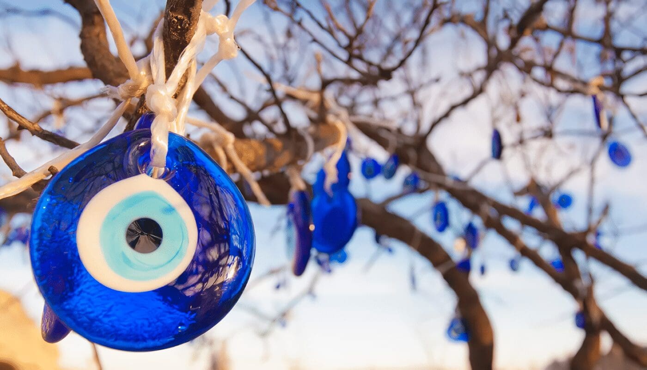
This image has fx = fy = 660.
### need width of the blue glass evil eye pendant at <140, 246>
[centimeters]
Around 7.0 cm, I'd say.

### How much is the width of the light blue iris ring at <136, 258>? [centimeters]
I'd estimate 2.7 cm.

### The blue glass evil eye pendant at <140, 246> is how far from the light blue iris ring at <136, 258>? [centimeters]
Best guess: 0.4 cm.

